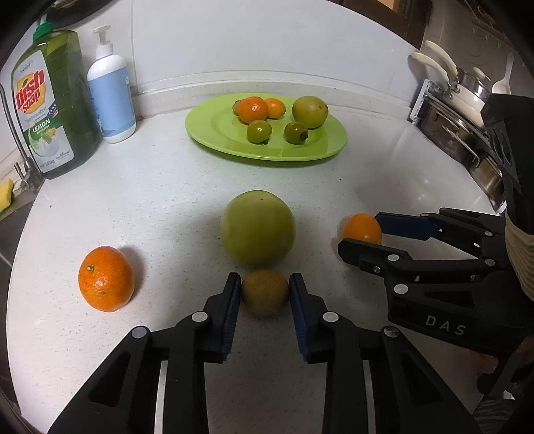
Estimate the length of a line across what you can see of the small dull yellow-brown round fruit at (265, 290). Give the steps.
Real span ≈ 2.7 cm
Opposite edges: (265, 269), (265, 317)
Span in the image = 317 − 269 = 48 px
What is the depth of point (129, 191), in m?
0.171
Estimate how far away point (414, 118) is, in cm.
44.7
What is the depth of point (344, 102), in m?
0.386
